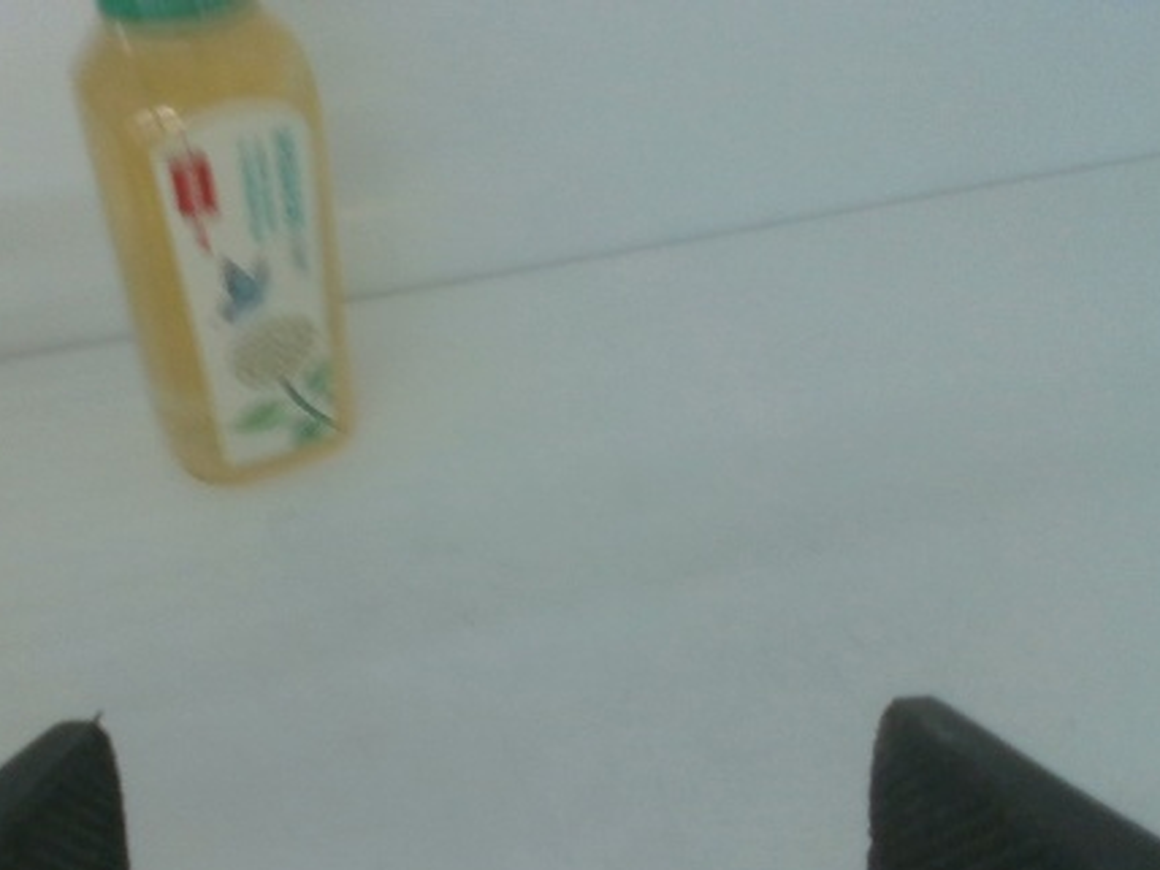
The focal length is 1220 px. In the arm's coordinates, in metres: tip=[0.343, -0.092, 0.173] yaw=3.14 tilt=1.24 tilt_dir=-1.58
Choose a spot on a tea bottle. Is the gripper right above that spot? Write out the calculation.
Tea bottle: at (215, 245)
Spot straight below the gripper: below the image
Offset right in the image ≈ -0.064 m
Offset up in the image ≈ 0.222 m
Image right, in the arm's axes = (cos(yaw), sin(yaw)) = (cos(3.14), sin(3.14)) = (-1.000, 0.002)
Image up, in the arm's axes = (-sin(yaw), cos(yaw)) = (-0.002, -1.000)
Move = offset right * image right + offset up * image up = -0.064 * (-1.000, 0.002) + 0.222 * (-0.002, -1.000) = (0.064, -0.222) m
Target = tip + move = (0.343, -0.092) + (0.064, -0.222) = (0.407, -0.314) m
Distance to move = sqrt(0.064^2 + (-0.222)^2) = 0.231 m
Lined up (within 0.02 m)? 0.231 >= 0.02, so no
